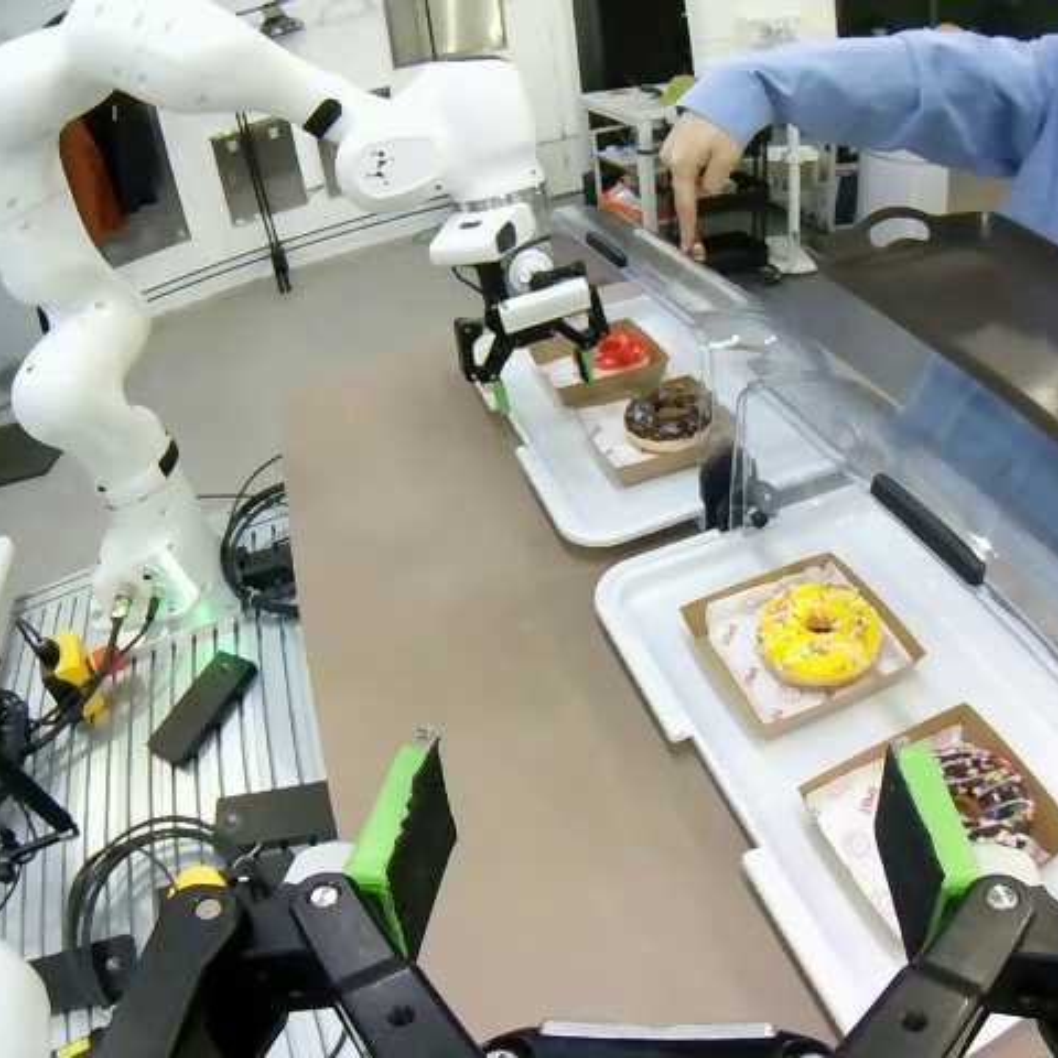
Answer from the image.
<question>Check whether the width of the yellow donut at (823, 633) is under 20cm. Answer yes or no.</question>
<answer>Yes</answer>
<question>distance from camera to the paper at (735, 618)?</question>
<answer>~63.0cm</answer>
